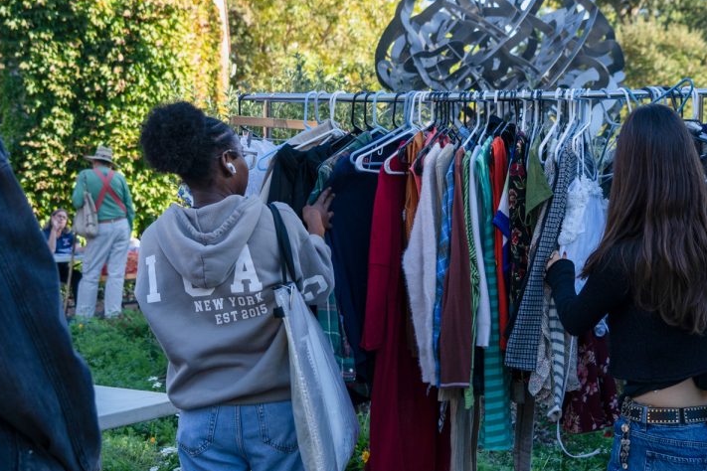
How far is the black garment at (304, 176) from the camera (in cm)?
350.8
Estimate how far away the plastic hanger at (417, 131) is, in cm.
369.7
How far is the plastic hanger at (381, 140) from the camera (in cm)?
348.8
